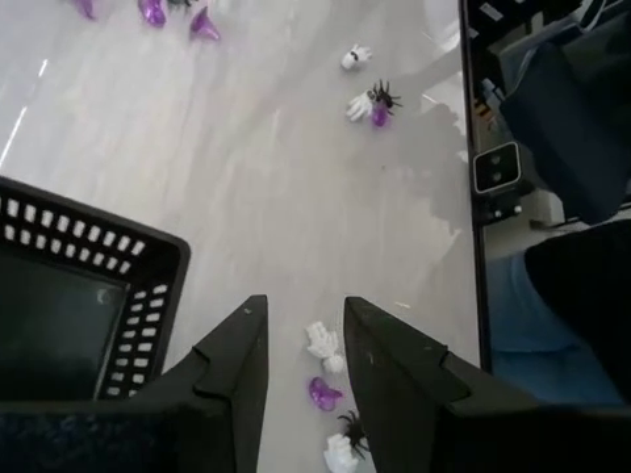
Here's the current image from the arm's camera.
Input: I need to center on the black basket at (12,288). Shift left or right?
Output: Left
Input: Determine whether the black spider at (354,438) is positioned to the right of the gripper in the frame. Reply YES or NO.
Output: YES
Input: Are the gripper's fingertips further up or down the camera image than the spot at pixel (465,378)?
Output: Up
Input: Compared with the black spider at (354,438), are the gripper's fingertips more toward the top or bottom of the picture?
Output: Top
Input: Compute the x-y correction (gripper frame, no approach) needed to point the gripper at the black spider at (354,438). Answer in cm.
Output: Right by 4.6 cm, then down by 16.2 cm
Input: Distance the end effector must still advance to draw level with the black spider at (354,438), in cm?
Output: 12.2 cm
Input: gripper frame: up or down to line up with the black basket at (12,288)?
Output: Down
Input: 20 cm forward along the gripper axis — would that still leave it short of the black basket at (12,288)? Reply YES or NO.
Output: NO
